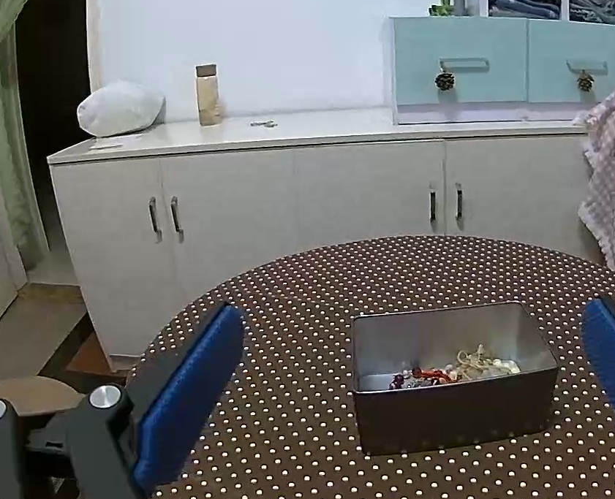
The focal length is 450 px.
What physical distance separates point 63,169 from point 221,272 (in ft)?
1.857

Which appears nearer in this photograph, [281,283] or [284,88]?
[281,283]

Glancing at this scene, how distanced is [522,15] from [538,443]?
44.27 inches

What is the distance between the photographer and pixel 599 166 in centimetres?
98.8

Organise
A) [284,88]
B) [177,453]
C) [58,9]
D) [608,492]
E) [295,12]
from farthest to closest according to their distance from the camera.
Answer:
[58,9], [284,88], [295,12], [608,492], [177,453]

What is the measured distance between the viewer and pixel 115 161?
115.7 cm

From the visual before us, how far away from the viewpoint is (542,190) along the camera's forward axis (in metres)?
1.070

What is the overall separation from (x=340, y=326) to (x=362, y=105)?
1.167 m

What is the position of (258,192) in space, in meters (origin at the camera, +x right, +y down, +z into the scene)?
(-0.127, -0.142, 1.150)

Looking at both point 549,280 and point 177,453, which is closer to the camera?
point 177,453

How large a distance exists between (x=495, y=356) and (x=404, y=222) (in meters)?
0.801

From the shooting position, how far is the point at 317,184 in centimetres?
112.6

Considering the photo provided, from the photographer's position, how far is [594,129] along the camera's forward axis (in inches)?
38.45

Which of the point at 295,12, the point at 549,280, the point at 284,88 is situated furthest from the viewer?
the point at 284,88

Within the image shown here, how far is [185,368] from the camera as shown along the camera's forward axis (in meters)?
0.095

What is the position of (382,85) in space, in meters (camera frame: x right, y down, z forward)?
(0.242, -0.554, 1.438)

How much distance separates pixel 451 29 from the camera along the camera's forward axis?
101.3cm

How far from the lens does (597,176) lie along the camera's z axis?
100.2cm

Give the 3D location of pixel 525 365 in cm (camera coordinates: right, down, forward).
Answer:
(17.4, 10.2, 33.5)

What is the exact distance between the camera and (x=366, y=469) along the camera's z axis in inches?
11.61

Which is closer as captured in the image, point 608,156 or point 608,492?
point 608,492

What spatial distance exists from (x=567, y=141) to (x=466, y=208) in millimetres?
328

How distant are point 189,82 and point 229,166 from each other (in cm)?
57.6
